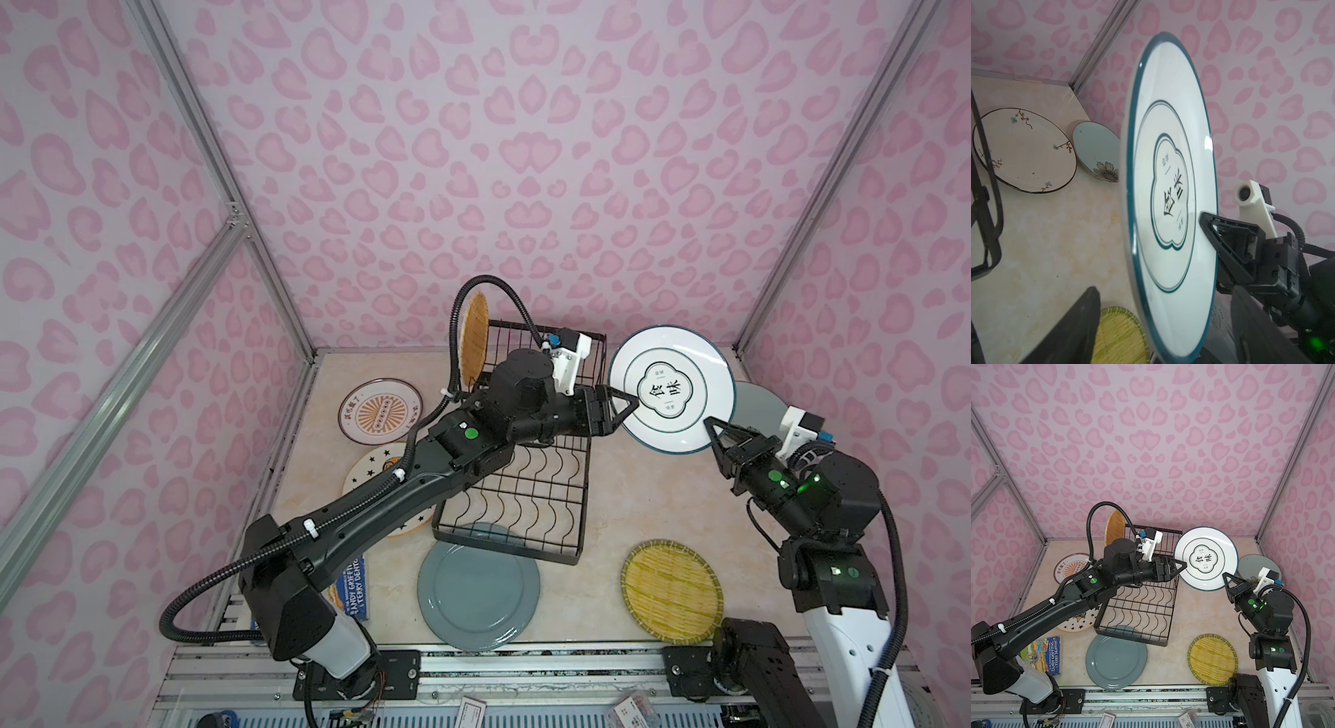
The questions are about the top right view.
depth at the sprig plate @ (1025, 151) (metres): 0.465
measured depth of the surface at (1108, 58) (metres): 0.657
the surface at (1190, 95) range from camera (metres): 0.173
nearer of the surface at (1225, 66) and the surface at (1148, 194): surface at (1148, 194)
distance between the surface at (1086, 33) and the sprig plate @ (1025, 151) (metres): 0.363
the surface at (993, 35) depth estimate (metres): 0.462
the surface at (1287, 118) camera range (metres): 0.470
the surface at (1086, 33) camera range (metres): 0.587
